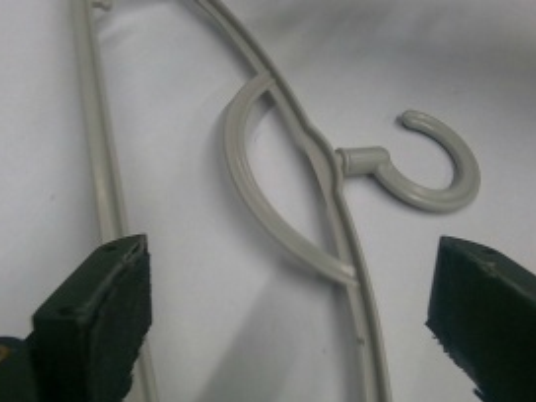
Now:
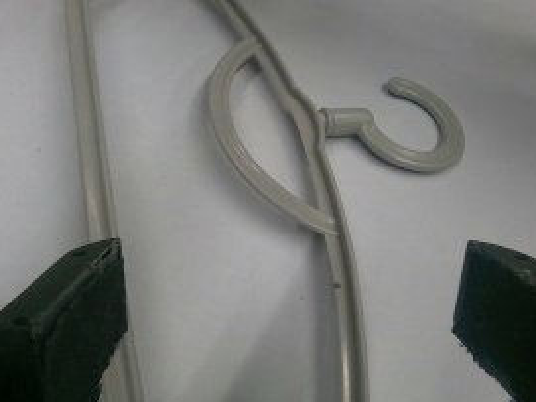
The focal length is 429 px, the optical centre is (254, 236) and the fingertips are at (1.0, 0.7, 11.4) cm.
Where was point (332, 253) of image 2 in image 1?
[355, 306]
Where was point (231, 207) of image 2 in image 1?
[249, 257]
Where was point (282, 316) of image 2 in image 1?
[305, 370]
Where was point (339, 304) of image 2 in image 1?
[364, 361]
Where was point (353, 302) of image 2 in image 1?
[378, 359]
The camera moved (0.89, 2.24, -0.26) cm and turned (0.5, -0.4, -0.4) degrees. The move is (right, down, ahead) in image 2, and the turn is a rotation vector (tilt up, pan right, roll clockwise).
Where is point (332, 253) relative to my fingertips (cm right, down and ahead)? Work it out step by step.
Match in image 1: (355, 306)
Lens distortion: small
With the camera's turn undone = (355, 306) rotated by (-0.5, 0.4, 0.4) degrees = (358, 311)
Disparity in y = 311 − 253 = 58 px
Pixels from centre = 311 − 236 = 75 px
Depth = (focal length × move down − pixels from centre × move ahead) / disparity = (429 × 2.24 − 75 × (-0.26)) / 58 = (960.96 − (-19.5)) / 58 = 980.46 / 58 = 16.9 cm
Right of the camera = (x − centre x) × depth / focal length = (332 − 254) × 16.9 / 429 = 3.1 cm
Down from the camera = (y − centre y) × depth / focal length = (253 − 236) × 16.9 / 429 = 0.7 cm
From the fingertips = (right, down, depth) − fingertips = (3.1, 0.7, 16.9) − (1.0, 0.7, 11.4) = (2.1, 0.0, 5.5) cm
Between the fingers? no
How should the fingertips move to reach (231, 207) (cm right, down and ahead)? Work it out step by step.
Match in image 1: (249, 257)
Lens distortion: small
With the camera's turn undone = (249, 257) rotated by (-0.5, 0.4, 0.4) degrees = (252, 261)
Disparity in y = 261 − 207 = 54 px
Pixels from centre = 261 − 236 = 25 px
Depth = (focal length × move down − pixels from centre × move ahead) / disparity = (429 × 2.24 − 25 × (-0.26)) / 54 = (960.96 − (-6.5)) / 54 = 967.46 / 54 = 17.9 cm
Right of the camera = (x − centre x) × depth / focal length = (231 − 254) × 17.9 / 429 = -1.0 cm
Down from the camera = (y − centre y) × depth / focal length = (207 − 236) × 17.9 / 429 = -1.2 cm
From the fingertips = (right, down, depth) − fingertips = (-1.0, -1.2, 17.9) − (1.0, 0.7, 11.4) = (-2.0, -1.9, 6.5) cm
Between the fingers? no
